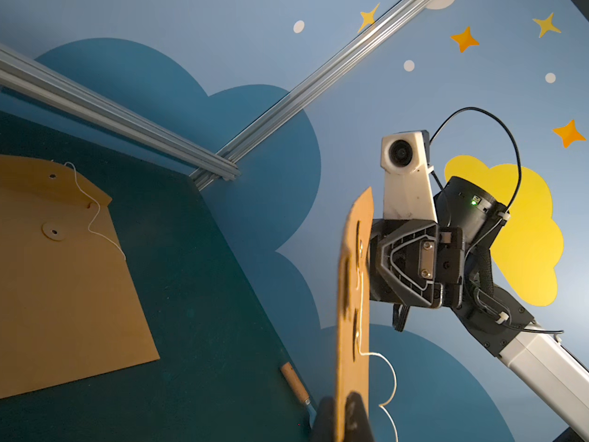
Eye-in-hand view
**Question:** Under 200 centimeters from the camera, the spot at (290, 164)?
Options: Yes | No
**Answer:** Yes

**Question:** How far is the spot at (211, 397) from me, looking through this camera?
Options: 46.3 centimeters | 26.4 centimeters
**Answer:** 46.3 centimeters

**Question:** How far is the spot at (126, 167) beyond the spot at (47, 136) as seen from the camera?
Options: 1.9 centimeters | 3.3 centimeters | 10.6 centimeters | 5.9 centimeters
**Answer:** 10.6 centimeters

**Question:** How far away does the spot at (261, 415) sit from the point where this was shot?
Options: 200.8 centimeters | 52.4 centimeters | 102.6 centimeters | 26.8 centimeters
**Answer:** 52.4 centimeters

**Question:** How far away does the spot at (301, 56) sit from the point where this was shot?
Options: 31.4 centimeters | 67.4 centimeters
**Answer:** 67.4 centimeters

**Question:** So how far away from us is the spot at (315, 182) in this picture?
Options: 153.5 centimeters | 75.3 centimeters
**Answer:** 75.3 centimeters

